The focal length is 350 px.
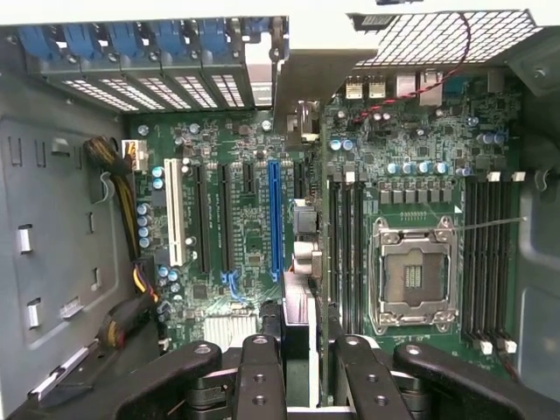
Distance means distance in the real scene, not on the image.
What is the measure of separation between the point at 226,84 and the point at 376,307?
0.21 meters

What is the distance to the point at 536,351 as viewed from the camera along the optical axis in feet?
0.91

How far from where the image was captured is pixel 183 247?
0.916 feet

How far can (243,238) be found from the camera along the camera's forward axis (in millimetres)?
288

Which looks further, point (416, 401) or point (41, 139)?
point (41, 139)

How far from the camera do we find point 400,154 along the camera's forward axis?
28.3 cm

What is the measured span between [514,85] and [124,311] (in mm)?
342

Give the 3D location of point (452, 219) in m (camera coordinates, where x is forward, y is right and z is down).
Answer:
(0.289, 0.147, 0.004)

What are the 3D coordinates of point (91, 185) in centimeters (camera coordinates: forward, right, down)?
(23.0, -12.6, -2.0)

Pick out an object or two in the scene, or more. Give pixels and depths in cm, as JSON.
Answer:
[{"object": "gpu", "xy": [300, 307], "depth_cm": 12.4}, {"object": "motherboard", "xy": [237, 149], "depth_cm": 28.2}, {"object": "CPU socket", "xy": [411, 272], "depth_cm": 29.1}]

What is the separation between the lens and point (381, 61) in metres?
0.23

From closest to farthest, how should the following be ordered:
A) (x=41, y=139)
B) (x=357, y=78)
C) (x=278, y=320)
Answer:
1. (x=278, y=320)
2. (x=41, y=139)
3. (x=357, y=78)

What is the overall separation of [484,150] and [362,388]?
0.27 m

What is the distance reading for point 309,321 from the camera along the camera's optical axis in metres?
0.12

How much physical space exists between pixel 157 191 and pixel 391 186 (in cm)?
19.2

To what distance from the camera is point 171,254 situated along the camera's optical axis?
0.901 feet

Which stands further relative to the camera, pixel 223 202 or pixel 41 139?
pixel 223 202

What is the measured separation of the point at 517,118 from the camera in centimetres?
28.2
